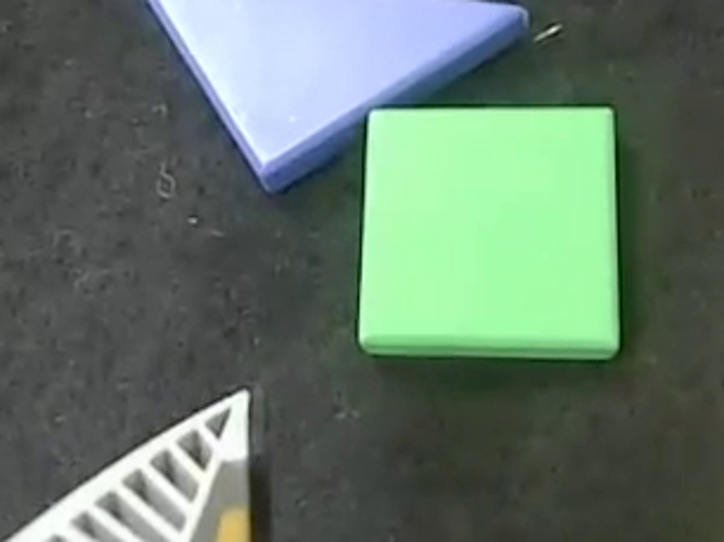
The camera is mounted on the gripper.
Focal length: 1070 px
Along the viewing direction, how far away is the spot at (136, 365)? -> It's 0.160 m away.
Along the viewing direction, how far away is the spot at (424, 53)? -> It's 0.159 m away.
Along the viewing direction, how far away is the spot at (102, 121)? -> It's 0.173 m away.
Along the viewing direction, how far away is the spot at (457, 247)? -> It's 0.148 m away.
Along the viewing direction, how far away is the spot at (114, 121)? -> It's 0.172 m away.
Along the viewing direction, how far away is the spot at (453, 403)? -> It's 0.153 m away.
